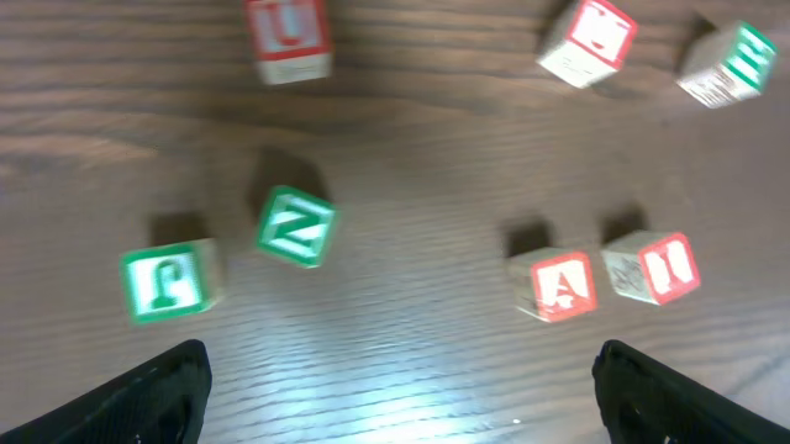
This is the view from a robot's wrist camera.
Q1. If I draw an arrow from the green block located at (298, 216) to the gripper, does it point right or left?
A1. Right.

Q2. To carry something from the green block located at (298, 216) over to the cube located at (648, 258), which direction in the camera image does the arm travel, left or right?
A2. Right.

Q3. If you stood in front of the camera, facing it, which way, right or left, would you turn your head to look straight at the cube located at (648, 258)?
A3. Left.

